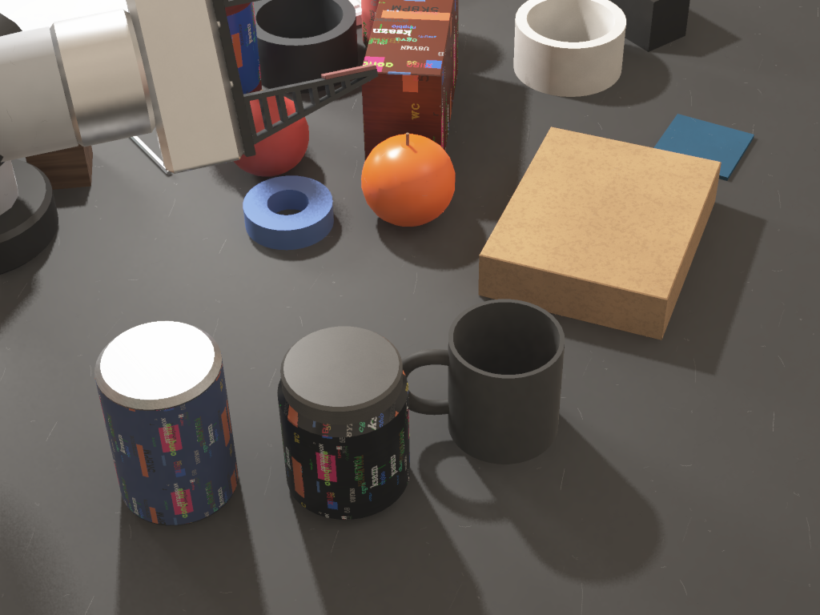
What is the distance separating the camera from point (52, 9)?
1.34 metres

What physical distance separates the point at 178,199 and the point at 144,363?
321 millimetres

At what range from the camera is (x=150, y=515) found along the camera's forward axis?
0.87 metres

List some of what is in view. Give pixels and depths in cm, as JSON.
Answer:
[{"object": "box", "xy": [600, 231], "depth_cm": 102.8}]

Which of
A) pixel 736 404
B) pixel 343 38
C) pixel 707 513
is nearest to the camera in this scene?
pixel 707 513

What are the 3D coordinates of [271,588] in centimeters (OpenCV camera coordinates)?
(-8.2, 16.6, 84.4)

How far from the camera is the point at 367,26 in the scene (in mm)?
1264

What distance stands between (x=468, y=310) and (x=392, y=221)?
187 mm

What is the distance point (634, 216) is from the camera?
104.1 centimetres

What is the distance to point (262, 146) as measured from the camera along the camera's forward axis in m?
1.11

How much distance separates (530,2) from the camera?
125.5 centimetres

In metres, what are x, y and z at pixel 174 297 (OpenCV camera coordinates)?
(-0.171, -0.007, 1.040)

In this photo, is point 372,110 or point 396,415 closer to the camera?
point 396,415

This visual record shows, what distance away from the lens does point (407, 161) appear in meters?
1.05

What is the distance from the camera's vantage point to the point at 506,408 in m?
0.88

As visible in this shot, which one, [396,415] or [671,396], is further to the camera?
[671,396]

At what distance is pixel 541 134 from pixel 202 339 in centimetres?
44.4

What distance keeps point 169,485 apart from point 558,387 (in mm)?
248
